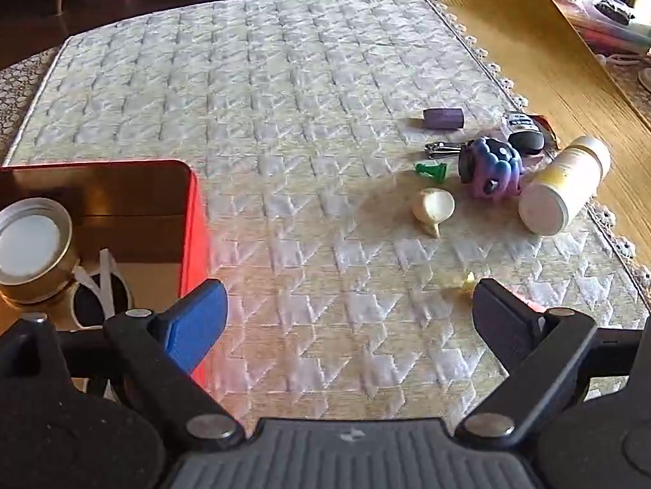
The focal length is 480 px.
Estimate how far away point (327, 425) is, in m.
0.061
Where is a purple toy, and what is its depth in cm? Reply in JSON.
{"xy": [487, 163], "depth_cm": 34.6}
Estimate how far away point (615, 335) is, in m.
0.086
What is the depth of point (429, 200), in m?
0.338
